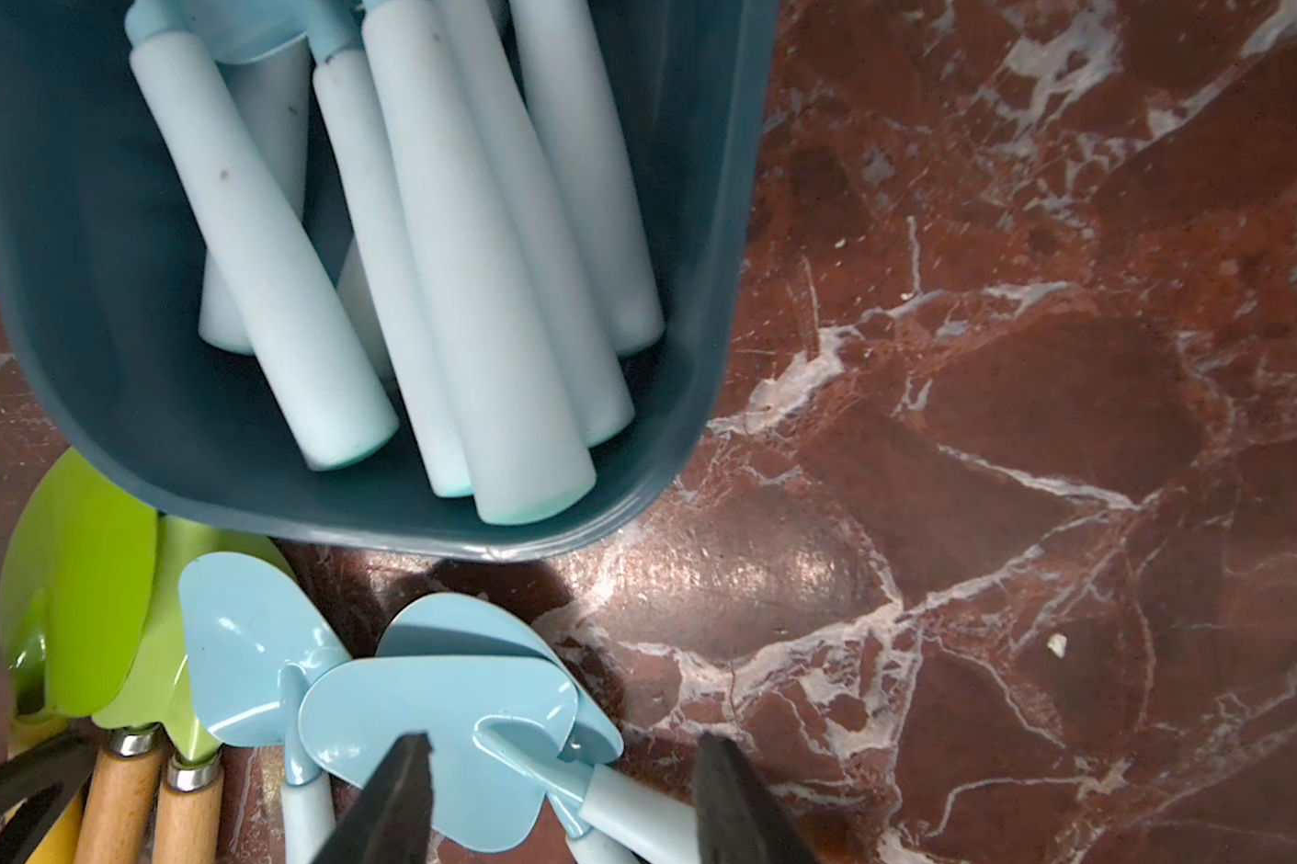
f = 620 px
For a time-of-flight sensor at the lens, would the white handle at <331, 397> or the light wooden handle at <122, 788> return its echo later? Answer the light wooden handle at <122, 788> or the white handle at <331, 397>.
the light wooden handle
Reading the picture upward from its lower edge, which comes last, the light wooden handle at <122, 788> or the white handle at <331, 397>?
the white handle
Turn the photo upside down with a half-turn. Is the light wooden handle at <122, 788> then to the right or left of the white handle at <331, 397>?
right
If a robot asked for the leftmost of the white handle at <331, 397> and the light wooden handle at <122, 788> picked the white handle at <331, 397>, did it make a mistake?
yes
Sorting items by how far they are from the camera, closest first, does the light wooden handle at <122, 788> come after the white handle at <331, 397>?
yes
